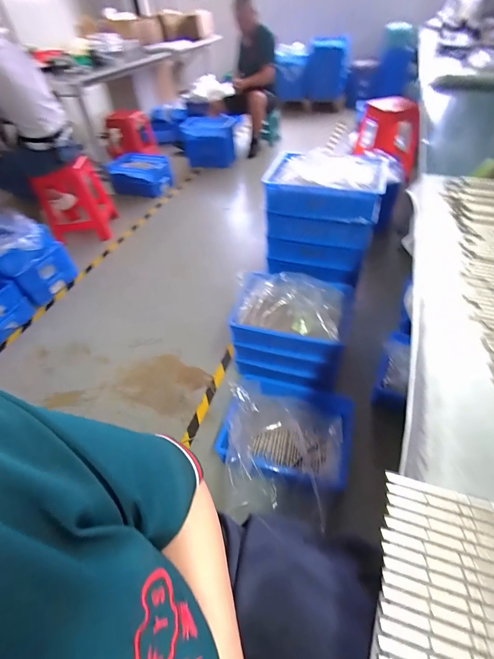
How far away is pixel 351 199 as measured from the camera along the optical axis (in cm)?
102.7

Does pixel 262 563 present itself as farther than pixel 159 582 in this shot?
Yes

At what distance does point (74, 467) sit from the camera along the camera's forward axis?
0.561ft

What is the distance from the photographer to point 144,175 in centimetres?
235.0

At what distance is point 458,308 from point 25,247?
1.716 meters

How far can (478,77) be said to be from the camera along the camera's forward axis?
1248 mm

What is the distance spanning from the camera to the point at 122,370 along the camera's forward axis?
1329 mm

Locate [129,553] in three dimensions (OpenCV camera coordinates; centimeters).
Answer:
(-6.8, 13.1, 17.7)

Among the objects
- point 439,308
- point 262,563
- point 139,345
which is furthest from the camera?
point 139,345

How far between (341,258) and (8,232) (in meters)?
1.585

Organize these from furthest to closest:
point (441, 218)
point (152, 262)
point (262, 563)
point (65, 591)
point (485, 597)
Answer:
point (152, 262) > point (441, 218) > point (262, 563) > point (485, 597) > point (65, 591)

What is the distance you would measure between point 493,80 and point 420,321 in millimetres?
1489

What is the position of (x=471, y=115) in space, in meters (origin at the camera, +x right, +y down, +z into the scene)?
(1.015, -0.964, 1.364)

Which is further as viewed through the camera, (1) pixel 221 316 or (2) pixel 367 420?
(1) pixel 221 316

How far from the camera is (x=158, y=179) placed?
2380 millimetres

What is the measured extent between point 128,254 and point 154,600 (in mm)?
2029

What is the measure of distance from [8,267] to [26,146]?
0.692 meters

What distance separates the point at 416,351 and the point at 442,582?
0.852ft

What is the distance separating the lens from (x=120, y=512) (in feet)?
0.610

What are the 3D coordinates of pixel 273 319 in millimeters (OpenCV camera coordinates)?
(96, -34, 1078)

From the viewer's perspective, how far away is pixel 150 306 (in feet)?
6.845

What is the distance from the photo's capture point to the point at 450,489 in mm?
286
